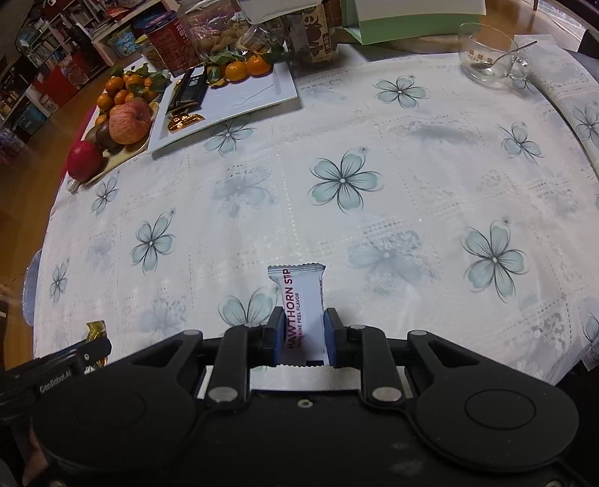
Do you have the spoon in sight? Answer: Yes.
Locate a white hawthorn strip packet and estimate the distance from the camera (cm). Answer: x=301, y=295, 13 cm
